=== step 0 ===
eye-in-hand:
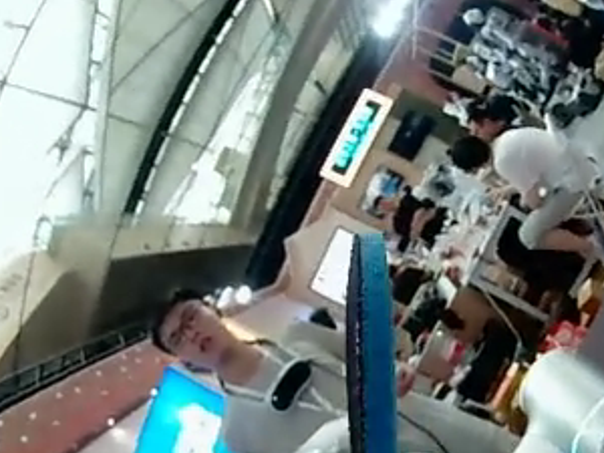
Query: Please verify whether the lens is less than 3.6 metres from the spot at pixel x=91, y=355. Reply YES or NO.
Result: NO
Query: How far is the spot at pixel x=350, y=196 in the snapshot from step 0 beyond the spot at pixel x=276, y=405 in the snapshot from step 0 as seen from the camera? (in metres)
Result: around 6.60 metres
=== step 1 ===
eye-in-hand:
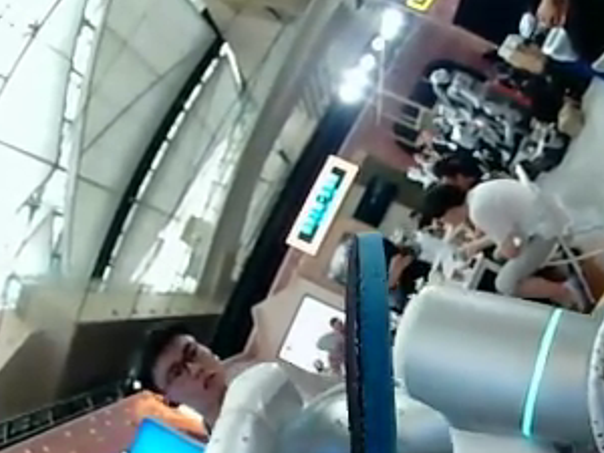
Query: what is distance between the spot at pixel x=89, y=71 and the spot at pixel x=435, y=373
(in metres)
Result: around 5.22 metres
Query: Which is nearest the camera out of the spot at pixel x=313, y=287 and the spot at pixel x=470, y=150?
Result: the spot at pixel x=470, y=150
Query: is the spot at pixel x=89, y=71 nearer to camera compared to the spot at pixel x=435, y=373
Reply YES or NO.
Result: NO
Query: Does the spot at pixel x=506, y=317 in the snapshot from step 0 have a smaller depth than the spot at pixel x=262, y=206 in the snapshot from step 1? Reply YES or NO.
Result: YES
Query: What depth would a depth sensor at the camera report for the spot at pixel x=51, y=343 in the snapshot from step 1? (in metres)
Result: around 4.51 metres
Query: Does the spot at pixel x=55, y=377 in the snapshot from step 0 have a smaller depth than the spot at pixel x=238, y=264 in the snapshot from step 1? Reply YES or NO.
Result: YES
